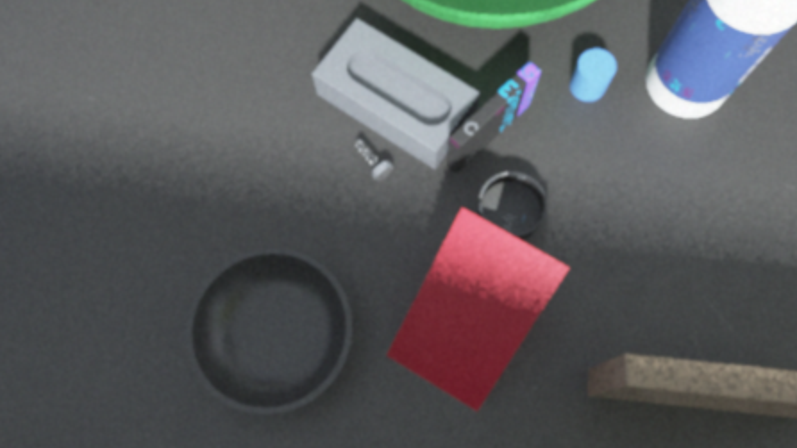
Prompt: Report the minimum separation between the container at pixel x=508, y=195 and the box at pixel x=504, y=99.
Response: 0.7 in

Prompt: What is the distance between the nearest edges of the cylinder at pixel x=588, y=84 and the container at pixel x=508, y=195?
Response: 2.4 in

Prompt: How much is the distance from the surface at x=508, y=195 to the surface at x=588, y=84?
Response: 2.9 in

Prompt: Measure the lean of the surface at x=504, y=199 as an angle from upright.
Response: 90 degrees

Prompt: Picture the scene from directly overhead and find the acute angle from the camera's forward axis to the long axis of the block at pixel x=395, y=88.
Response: 51 degrees

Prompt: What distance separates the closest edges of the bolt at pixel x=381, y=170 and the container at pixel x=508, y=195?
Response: 1.9 in

